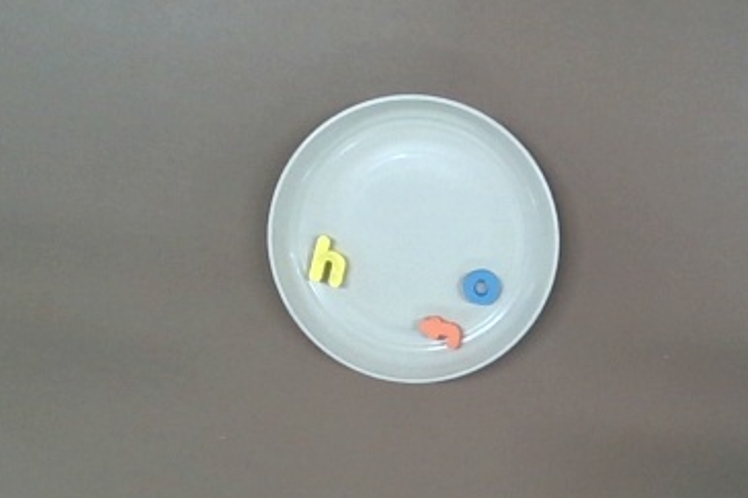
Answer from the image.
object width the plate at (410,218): 19.8 centimeters.
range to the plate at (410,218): 55.7 centimeters.
